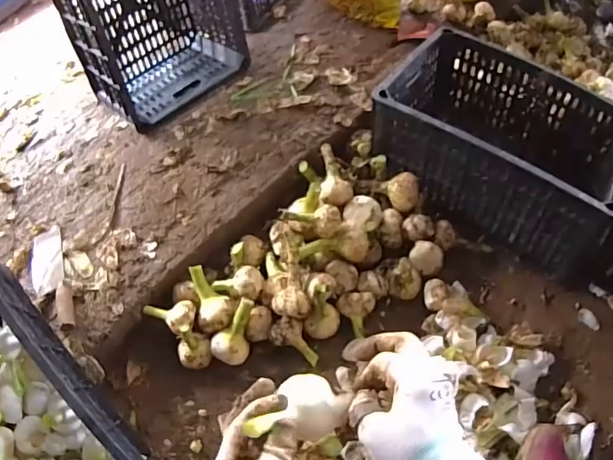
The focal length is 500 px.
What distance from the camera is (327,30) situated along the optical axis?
1165mm

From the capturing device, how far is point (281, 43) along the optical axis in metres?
1.145

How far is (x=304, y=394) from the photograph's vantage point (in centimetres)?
37.4

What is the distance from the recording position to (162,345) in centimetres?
82.3

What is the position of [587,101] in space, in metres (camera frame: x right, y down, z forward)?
(0.540, -0.275, 0.850)

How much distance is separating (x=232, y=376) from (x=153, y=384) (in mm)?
139

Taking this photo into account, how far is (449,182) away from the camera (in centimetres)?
86.0

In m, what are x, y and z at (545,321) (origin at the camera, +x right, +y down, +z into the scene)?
(0.418, 0.146, 0.790)

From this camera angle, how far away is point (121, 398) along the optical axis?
74.7 cm

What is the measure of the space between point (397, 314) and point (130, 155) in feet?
1.957

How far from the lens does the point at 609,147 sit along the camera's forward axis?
0.864m

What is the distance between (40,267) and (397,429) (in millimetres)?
723

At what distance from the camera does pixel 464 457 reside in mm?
319

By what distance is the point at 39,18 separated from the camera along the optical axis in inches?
62.31

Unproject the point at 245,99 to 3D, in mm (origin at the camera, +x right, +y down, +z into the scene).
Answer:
(-126, -274, 1015)
